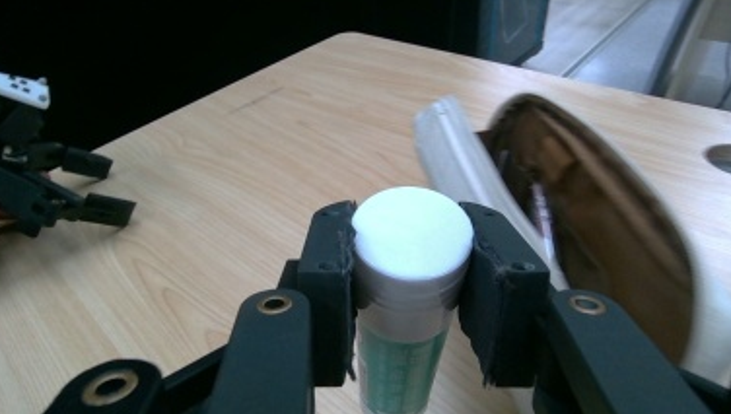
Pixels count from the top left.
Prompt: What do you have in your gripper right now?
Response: I'm holding a container with a white top and a green lower part.

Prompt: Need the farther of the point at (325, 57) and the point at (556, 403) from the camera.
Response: the point at (325, 57)

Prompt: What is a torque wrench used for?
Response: It tightens a nut or bolt to a specific torque.

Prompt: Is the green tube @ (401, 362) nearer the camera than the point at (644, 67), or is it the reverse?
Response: the green tube @ (401, 362)

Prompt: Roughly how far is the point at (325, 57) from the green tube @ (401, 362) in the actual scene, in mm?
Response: 578 mm

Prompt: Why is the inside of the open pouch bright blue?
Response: It's brown, not blue.

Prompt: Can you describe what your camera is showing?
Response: A black gripper is in front of a light wooden table, with a white-topped container between its jaws, an open pouch with a brown lining behind it, and another black gripper at the left.

